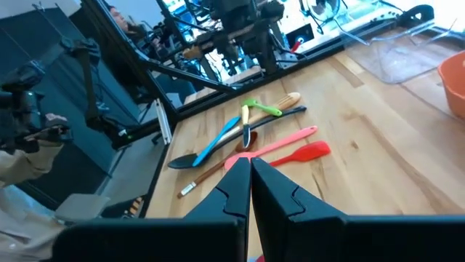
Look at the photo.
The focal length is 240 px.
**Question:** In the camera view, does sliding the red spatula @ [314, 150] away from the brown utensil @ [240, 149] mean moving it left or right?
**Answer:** Right

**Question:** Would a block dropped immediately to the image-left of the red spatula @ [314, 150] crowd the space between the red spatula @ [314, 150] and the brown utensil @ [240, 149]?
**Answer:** Yes

